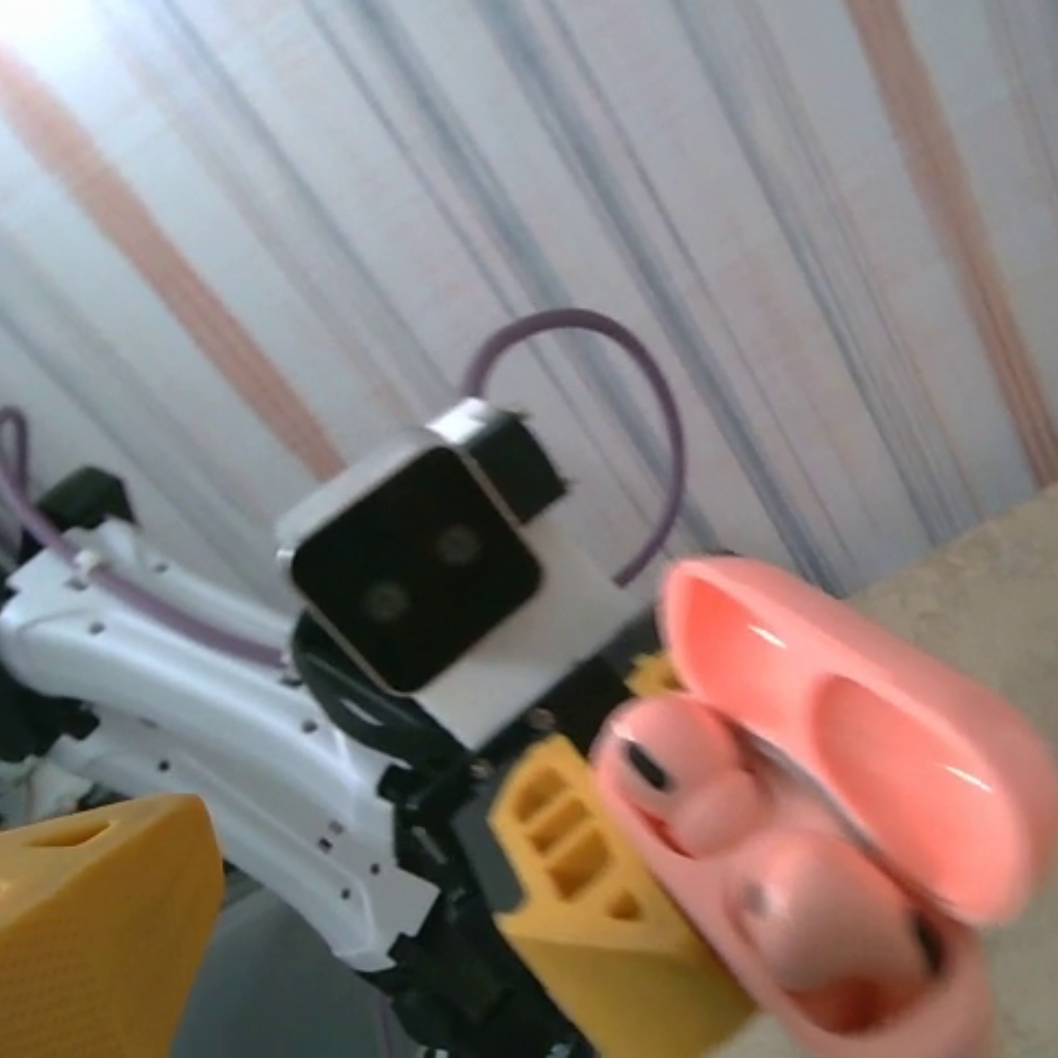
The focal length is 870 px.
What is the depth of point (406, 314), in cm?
65.7
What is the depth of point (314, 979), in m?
0.708
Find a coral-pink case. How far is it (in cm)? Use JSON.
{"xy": [907, 759], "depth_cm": 8.8}
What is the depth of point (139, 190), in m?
0.601
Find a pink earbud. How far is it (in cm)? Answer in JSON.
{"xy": [682, 776], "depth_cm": 10.4}
